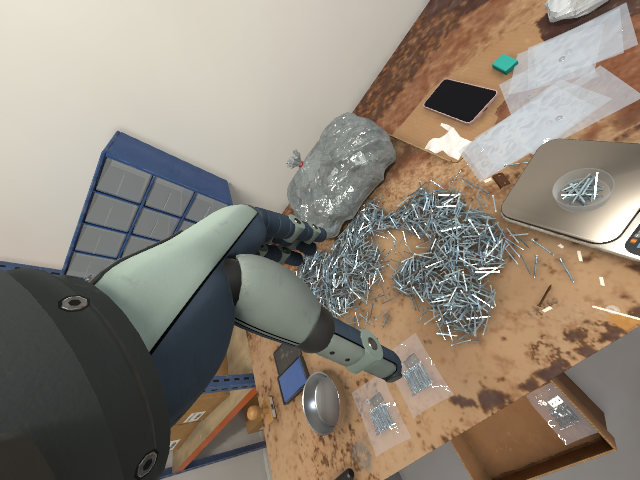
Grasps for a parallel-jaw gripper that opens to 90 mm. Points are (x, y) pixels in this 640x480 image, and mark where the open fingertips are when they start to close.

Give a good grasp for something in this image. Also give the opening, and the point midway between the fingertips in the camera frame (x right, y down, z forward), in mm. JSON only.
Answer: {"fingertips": [[377, 390], [392, 444]], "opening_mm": 82, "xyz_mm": [120, 328, 449]}

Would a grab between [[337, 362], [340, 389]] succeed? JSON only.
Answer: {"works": false, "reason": "misses"}

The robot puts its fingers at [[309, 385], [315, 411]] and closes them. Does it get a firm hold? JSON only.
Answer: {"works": false, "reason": "finger_hits_object"}

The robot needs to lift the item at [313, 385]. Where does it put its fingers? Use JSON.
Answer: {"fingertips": [[318, 365], [320, 390]]}

